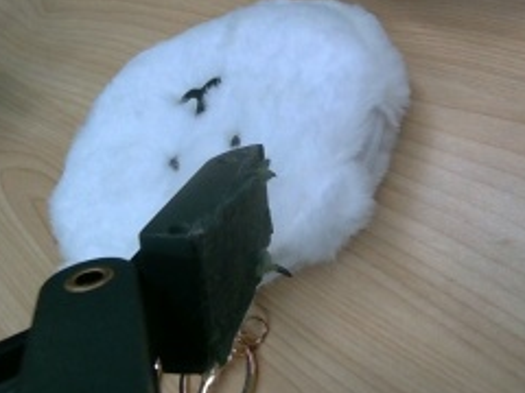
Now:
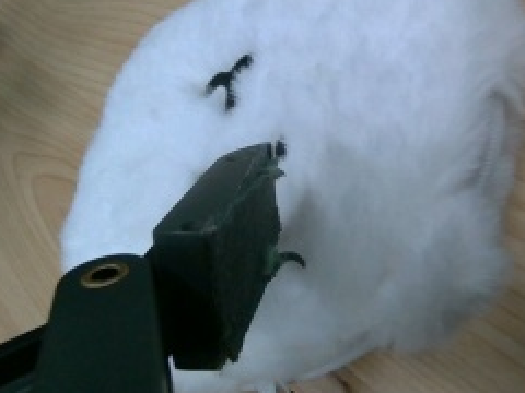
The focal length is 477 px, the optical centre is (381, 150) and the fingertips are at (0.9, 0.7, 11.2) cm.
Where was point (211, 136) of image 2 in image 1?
[184, 131]
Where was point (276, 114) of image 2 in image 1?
[235, 116]
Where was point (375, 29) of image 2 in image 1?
[307, 65]
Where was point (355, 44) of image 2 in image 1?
[293, 74]
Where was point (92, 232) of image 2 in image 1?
[81, 196]
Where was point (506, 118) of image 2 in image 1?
[384, 127]
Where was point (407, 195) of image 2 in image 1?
[316, 162]
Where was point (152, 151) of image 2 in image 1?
[135, 140]
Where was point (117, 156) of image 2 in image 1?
[104, 142]
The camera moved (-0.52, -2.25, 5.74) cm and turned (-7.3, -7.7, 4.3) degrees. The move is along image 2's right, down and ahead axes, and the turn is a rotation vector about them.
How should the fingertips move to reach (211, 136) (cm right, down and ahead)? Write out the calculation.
Same point in image 1: (184, 131)
Lens distortion: small
With the camera's turn undone = (184, 131) rotated by (7.3, 7.7, -4.3) degrees = (251, 84)
Disparity in y = 84 - 136 = -52 px
Pixels from centre = 84 - 150 = -66 px
Depth = (focal length · move down - pixels from centre · move ahead) / disparity = (477 · (-2.25) - (-66) · 5.74) / (-52) = (-1073.25 - (-378.84)) / (-52) = -694.41 / (-52) = 13.4 cm
Right of the camera = (x - centre x) · depth / focal length = (211 - 381) · 13.4 / 477 = -4.8 cm
Down from the camera = (y - centre y) · depth / focal length = (136 - 150) · 13.4 / 477 = -0.4 cm
Offset = (right, down, depth) - fingertips = (-4.8, -0.4, 13.4) - (0.9, 0.7, 11.2) = (-5.7, -1.1, 2.2) cm
Between the fingers? no
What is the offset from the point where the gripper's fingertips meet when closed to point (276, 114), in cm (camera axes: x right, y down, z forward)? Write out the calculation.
Same point in image 1: (235, 116)
Lens distortion: small
With the camera's turn undone = (235, 116) rotated by (7.3, 7.7, -4.3) degrees = (297, 65)
Disparity in y = 65 - 114 = -49 px
Pixels from centre = 65 - 150 = -85 px
Depth = (focal length · move down - pixels from centre · move ahead) / disparity = (477 · (-2.25) - (-85) · 5.74) / (-49) = (-1073.25 - (-487.9)) / (-49) = -585.35 / (-49) = 11.9 cm
Right of the camera = (x - centre x) · depth / focal length = (276 - 381) · 11.9 / 477 = -2.6 cm
Down from the camera = (y - centre y) · depth / focal length = (114 - 150) · 11.9 / 477 = -0.9 cm
Offset = (right, down, depth) - fingertips = (-2.6, -0.9, 11.9) - (0.9, 0.7, 11.2) = (-3.5, -1.6, 0.7) cm
Between the fingers? maybe
